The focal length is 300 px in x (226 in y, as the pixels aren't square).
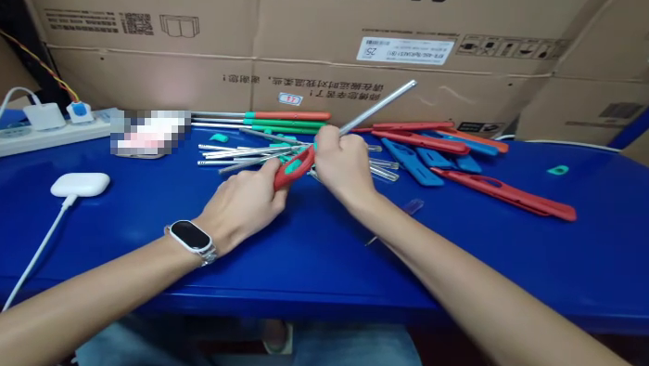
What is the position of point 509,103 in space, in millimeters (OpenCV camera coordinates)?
(332, -197, 589)

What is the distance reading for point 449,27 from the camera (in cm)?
43.7

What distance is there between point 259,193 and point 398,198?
0.242 meters

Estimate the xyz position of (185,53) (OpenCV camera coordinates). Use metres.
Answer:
(-0.226, -0.278, 0.414)

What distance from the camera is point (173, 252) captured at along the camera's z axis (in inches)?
10.22

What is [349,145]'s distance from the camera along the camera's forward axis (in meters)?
0.328

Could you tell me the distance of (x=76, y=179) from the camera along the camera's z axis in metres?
0.321

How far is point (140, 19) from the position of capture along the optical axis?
0.356 meters

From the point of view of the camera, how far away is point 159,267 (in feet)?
0.808

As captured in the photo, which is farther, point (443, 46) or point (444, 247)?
point (443, 46)

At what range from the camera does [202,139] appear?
53.8 centimetres

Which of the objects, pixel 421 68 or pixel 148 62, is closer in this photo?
pixel 148 62

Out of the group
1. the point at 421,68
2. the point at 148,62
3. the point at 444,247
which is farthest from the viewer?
the point at 421,68

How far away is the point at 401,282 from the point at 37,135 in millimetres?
555

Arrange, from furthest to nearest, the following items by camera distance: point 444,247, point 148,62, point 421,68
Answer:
point 421,68, point 148,62, point 444,247

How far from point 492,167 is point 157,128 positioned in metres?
0.586

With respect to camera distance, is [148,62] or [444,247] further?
[148,62]

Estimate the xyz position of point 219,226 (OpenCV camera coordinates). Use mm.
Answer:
(-103, 55, 292)

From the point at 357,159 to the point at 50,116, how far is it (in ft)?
1.519

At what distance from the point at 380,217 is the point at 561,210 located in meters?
0.305

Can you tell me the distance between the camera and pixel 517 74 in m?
0.536

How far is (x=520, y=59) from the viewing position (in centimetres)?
50.5

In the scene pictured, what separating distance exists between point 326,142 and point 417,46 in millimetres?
301
